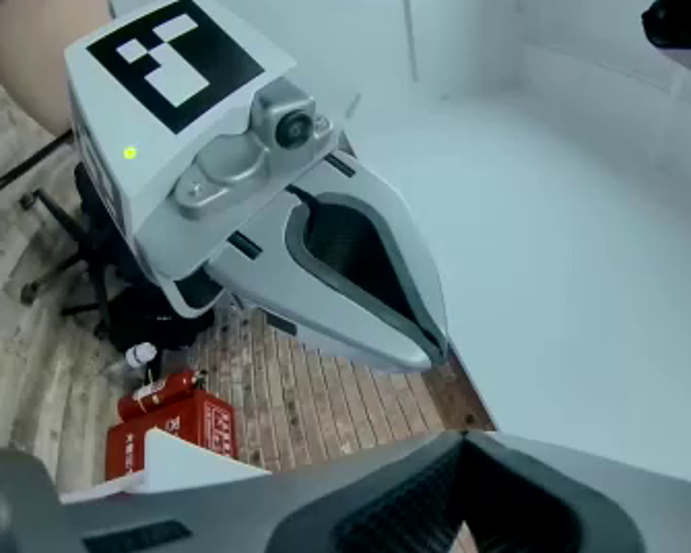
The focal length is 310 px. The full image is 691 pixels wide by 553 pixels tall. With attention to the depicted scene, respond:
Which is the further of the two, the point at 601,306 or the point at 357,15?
the point at 357,15

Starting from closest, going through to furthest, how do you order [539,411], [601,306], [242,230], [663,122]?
[242,230] < [539,411] < [601,306] < [663,122]

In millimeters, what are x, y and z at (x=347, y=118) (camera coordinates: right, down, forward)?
(-42, -1273, 2449)

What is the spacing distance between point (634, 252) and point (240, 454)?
1.755 metres

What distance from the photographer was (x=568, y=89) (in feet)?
5.496

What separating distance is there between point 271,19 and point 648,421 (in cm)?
286.4

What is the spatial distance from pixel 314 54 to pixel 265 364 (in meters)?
2.055

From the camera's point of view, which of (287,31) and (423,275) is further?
(287,31)

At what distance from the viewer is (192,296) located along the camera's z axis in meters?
0.156

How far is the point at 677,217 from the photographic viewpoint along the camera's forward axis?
89.0 centimetres

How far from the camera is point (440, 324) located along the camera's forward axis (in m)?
0.134

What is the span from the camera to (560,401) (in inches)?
27.91

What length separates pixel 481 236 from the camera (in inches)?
48.27

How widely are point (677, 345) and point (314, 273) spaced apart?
1.196 m

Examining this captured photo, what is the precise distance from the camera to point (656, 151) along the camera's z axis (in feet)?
3.655

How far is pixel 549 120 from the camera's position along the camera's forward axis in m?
1.748

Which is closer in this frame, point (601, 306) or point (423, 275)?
point (423, 275)

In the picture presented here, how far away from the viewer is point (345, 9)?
5.998ft

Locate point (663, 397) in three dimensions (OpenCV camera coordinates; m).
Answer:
(0.898, 0.382, 0.559)

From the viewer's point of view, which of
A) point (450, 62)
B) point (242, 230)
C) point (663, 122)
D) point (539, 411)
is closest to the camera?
point (242, 230)

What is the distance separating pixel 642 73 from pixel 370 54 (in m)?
1.874

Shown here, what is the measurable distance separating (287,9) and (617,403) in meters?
2.741

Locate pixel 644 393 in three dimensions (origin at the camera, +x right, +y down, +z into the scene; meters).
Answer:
(0.847, 0.368, 0.597)
